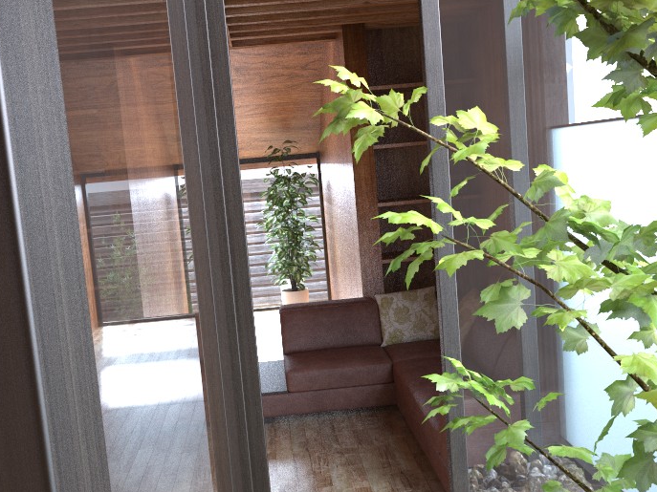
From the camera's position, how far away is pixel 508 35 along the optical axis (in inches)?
88.4

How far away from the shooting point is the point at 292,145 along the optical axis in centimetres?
804

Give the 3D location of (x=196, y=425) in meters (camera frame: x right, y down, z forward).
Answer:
(-0.19, 0.26, 1.20)

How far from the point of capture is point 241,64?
7.14 meters

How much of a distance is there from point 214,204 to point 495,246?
1.01 m

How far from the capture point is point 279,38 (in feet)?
19.3

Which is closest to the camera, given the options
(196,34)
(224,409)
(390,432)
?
(224,409)

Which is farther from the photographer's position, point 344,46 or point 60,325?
point 344,46

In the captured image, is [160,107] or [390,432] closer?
[160,107]

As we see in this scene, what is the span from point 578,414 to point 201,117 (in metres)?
1.31

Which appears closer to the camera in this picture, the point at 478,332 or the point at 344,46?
the point at 478,332

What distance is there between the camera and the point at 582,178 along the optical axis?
2.30m

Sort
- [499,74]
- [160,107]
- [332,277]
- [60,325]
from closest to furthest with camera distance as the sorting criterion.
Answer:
1. [60,325]
2. [160,107]
3. [499,74]
4. [332,277]

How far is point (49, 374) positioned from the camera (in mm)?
191

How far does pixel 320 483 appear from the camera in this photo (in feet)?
12.7

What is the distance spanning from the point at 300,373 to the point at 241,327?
8.61 feet

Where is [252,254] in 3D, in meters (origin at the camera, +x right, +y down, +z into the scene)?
(-0.77, 0.09, 8.60)

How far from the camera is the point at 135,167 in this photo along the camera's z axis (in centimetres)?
85

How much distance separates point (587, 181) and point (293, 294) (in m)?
5.90

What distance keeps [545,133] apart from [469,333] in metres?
0.57

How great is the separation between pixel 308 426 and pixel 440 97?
2892 mm

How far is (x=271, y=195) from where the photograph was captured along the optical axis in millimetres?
7847

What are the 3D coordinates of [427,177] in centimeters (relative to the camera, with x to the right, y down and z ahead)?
(70, -49, 604)
